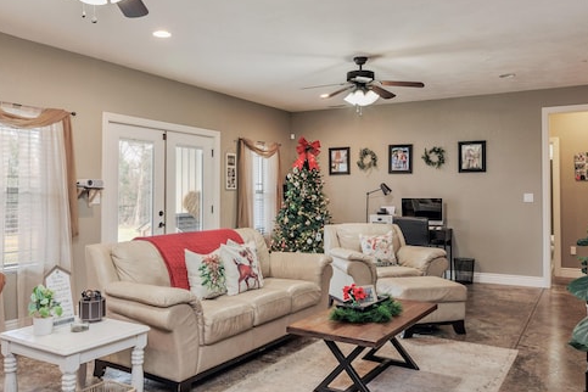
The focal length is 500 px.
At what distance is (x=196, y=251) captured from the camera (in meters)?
3.95

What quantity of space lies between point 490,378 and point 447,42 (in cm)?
286

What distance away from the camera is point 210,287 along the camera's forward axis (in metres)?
3.65

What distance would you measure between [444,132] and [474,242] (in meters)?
1.65

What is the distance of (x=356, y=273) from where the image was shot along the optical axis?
15.1ft

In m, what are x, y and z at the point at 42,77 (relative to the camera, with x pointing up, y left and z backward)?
(1.10, 2.33, -4.53)

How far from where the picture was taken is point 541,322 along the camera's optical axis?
4.91 meters

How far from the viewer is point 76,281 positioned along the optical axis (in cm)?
485

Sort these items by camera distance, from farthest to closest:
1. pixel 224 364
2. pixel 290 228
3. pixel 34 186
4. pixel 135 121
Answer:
1. pixel 290 228
2. pixel 135 121
3. pixel 34 186
4. pixel 224 364

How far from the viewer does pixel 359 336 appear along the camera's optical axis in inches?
114

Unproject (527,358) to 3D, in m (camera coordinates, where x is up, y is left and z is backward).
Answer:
(-1.22, -1.76, -3.81)

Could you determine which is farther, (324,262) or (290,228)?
(290,228)

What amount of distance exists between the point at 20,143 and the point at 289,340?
290 cm

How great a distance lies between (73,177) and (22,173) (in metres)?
0.49

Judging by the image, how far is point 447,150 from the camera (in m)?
7.32

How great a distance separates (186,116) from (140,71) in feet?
2.86

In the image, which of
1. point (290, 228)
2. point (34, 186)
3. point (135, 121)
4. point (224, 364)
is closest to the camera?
point (224, 364)

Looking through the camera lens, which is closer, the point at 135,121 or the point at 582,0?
the point at 582,0

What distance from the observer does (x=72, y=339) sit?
2560 mm

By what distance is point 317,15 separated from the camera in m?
3.84

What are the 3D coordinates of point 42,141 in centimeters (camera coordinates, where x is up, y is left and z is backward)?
(49, 230, -448)

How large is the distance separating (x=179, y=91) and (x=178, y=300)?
3.75 m

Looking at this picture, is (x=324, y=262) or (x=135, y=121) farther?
(x=135, y=121)
